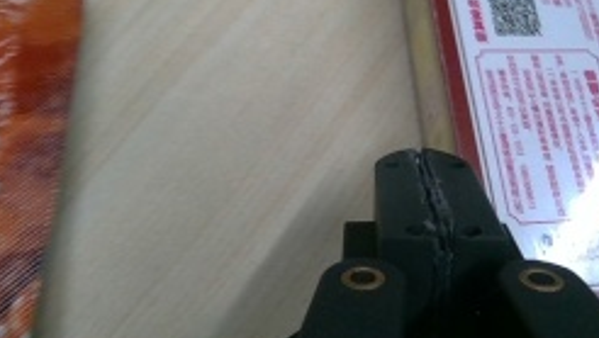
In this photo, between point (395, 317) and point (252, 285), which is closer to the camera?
point (395, 317)

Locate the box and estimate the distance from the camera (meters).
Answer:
(573, 76), 0.107 meters

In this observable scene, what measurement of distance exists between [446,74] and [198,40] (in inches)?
2.55

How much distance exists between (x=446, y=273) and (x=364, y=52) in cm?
7.8

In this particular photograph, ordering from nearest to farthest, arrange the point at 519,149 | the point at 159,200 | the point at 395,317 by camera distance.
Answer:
1. the point at 395,317
2. the point at 519,149
3. the point at 159,200

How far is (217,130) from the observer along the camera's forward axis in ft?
0.42

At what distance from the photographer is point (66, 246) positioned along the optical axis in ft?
0.39

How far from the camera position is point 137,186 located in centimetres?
12.3

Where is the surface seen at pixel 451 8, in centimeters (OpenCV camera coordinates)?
(3.4, -3.6, 11.4)

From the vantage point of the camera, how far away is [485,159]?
100 mm

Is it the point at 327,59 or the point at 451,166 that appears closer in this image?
the point at 451,166

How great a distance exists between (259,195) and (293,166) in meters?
0.01

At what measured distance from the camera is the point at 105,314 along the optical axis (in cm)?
11.3

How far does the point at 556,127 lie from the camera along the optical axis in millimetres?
103

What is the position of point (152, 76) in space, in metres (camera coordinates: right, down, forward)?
(-0.035, -0.022, 0.133)

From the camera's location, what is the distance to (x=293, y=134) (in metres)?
0.13

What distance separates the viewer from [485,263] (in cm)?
7.3

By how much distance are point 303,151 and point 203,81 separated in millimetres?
31
